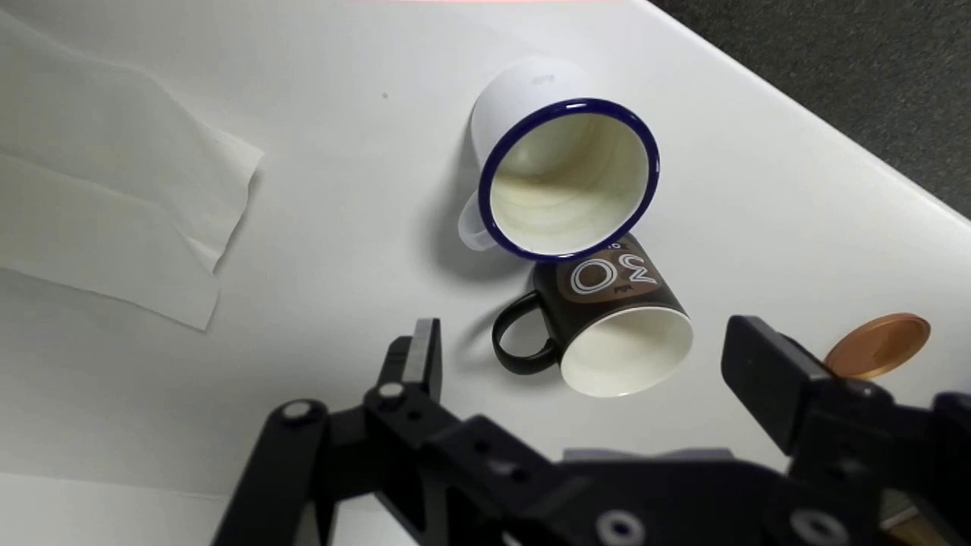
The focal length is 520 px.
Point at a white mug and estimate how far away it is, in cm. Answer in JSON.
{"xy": [564, 146], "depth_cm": 32.9}
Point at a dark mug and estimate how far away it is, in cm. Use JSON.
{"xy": [622, 305], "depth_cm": 31.2}
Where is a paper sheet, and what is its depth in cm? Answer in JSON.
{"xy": [126, 179], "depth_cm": 30.4}
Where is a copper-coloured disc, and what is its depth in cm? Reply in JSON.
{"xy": [888, 340], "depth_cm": 52.8}
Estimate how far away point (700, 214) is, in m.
0.387
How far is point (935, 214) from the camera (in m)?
0.424
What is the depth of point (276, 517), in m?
0.080
